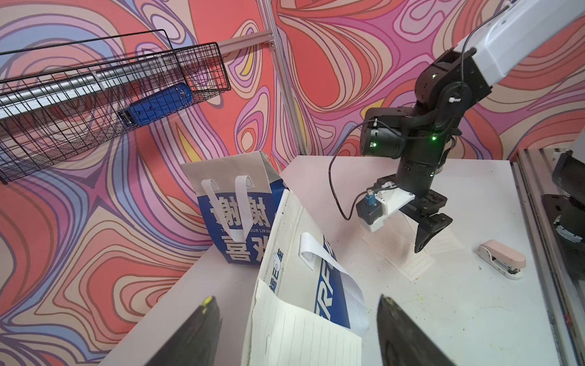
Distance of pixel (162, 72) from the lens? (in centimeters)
approx. 52.0cm
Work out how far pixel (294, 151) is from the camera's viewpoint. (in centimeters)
approx. 99.8cm
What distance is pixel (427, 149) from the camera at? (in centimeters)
approx. 33.6cm
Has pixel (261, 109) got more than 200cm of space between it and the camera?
no
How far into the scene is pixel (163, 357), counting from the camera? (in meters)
approx. 0.064m
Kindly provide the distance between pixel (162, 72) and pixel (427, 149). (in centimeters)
approx. 57.6cm
